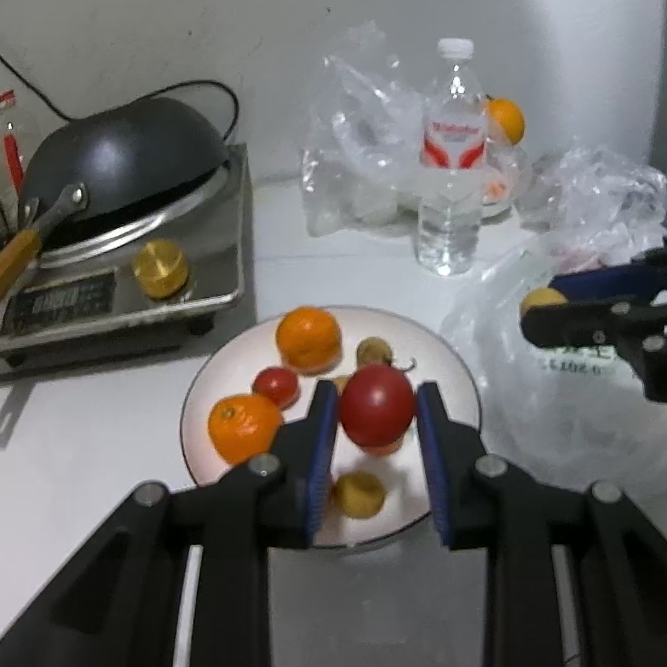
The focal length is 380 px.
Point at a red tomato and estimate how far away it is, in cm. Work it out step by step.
Pixel: (378, 397)
Edge pixels: (375, 364), (379, 446)
Size in the image = sqrt((379 - 375)^2 + (446 - 364)^2) = 82 px
Actual size: about 2.6 cm
Depth = focal length * actual size / size in the image = 380 * 2.6 / 82 = 12.0 cm
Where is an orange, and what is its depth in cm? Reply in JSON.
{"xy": [243, 423], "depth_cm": 18.6}
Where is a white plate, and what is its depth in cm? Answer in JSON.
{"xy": [228, 372], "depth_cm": 24.3}
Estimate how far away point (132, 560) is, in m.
0.044
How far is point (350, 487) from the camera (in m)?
0.172
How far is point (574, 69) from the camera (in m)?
0.628
